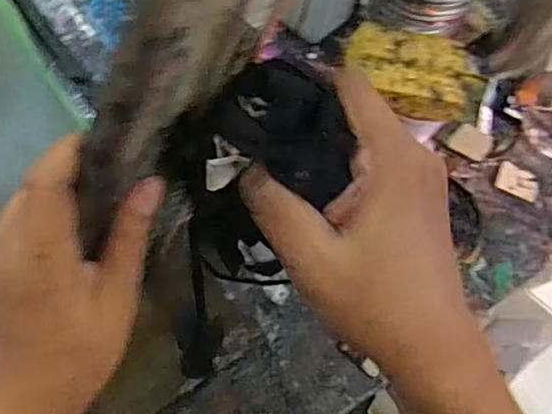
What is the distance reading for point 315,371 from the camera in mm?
497

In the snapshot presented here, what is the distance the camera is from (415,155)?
9.98 inches

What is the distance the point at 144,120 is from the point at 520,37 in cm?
49.9

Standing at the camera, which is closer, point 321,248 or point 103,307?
point 321,248

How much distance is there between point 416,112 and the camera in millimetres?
539

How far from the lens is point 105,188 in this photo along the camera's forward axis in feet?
0.87

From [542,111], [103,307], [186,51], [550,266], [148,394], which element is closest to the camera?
[186,51]

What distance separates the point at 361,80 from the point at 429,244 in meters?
0.07

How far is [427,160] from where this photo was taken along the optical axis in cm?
25.9

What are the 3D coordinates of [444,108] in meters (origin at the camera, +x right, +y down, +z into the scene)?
(0.140, -0.085, 0.532)

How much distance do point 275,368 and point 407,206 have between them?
0.28 metres

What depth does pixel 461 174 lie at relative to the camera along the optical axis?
60.5cm

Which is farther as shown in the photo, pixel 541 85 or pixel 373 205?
pixel 541 85

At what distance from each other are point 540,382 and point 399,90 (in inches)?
44.12

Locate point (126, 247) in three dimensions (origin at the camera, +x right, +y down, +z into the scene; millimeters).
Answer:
(-73, 20, 281)

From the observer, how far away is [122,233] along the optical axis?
0.28 m

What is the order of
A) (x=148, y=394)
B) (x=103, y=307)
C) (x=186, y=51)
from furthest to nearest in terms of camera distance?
(x=148, y=394) > (x=103, y=307) > (x=186, y=51)

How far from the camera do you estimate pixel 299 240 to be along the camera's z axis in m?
0.26

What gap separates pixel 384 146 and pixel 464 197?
37.2 cm

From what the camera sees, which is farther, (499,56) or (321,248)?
(499,56)

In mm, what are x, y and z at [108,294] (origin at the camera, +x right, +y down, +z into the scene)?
(-82, 43, 281)

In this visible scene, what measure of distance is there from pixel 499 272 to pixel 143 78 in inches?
17.01

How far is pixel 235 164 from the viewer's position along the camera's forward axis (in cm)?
26.5
